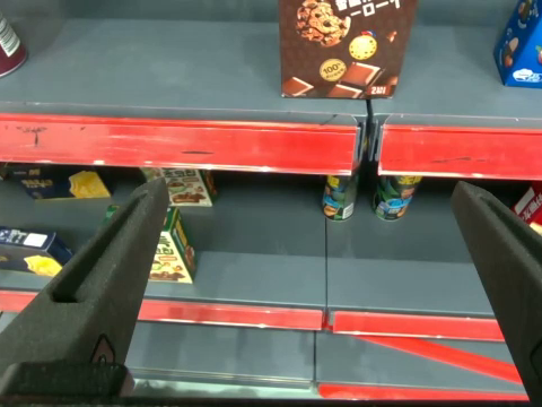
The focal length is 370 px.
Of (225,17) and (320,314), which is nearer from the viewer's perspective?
(225,17)

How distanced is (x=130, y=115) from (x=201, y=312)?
1.193ft

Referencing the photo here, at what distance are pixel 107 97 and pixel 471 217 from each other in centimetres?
29.8

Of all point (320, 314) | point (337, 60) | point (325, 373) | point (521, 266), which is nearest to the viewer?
point (521, 266)

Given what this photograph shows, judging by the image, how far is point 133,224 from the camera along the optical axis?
9.6cm

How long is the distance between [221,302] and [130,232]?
50.0 centimetres

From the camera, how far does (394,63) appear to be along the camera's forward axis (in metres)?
0.28

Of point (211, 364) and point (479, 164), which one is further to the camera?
point (211, 364)

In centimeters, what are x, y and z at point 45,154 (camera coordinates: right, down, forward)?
(-20.2, -4.4, 33.9)

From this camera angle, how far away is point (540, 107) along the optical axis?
0.928 ft

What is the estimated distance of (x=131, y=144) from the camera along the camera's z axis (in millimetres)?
325

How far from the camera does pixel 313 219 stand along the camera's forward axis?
0.65m

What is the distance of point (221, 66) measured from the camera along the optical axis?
32.4 cm

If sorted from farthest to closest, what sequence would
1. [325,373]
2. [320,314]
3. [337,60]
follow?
1. [325,373]
2. [320,314]
3. [337,60]

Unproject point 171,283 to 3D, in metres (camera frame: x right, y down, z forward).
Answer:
(-0.159, 0.128, 0.599)

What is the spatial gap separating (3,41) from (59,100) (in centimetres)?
7.3

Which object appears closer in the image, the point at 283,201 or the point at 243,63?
the point at 243,63

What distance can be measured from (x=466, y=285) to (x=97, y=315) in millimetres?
603

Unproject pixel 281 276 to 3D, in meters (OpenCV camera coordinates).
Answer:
(0.018, 0.116, 0.588)

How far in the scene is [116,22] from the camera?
1.244 ft

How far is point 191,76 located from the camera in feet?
1.05

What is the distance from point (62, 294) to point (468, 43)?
39.1cm

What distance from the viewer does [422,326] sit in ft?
1.84
